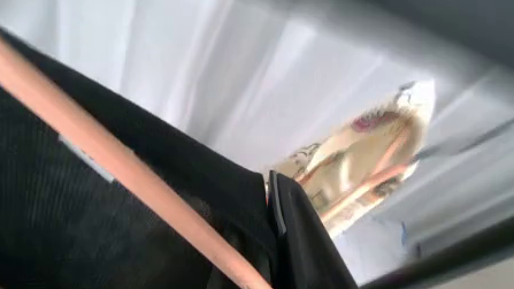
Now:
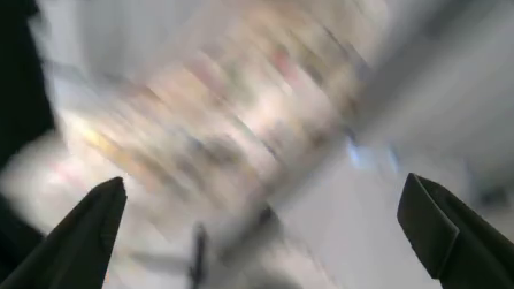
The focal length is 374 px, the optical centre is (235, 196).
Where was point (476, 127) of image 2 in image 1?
[412, 198]
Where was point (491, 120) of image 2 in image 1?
[425, 193]
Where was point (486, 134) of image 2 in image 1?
[421, 204]
